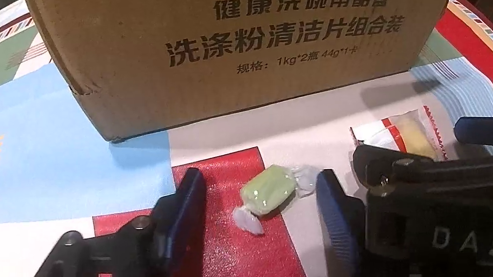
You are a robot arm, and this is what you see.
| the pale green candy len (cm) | 2.6 |
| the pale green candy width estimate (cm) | 1.7 |
